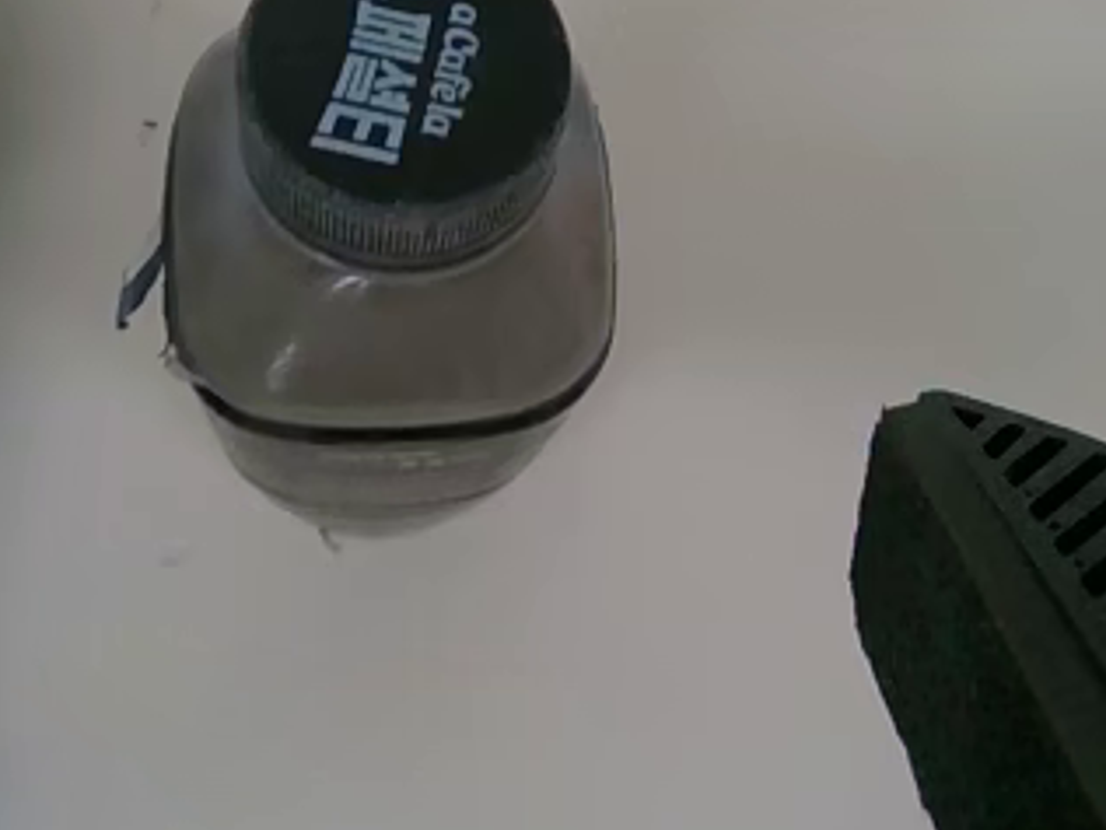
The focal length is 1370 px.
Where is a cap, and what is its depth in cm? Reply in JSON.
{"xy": [407, 71], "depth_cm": 15.7}
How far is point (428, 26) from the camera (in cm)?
16.0
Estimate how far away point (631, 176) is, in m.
0.340
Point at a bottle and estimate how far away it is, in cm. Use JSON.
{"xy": [383, 187], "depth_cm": 15.3}
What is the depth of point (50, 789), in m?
0.287
